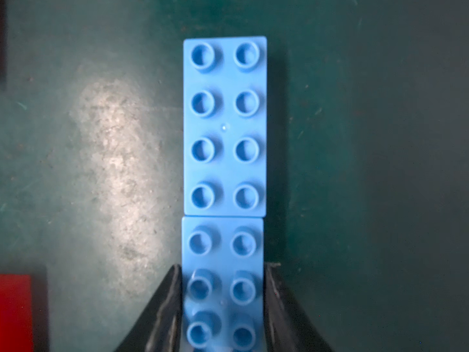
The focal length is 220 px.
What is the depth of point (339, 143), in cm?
10.4
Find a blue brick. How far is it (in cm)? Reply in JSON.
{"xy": [225, 64], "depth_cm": 8.6}
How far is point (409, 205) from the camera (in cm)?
10.3
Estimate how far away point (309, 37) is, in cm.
10.4
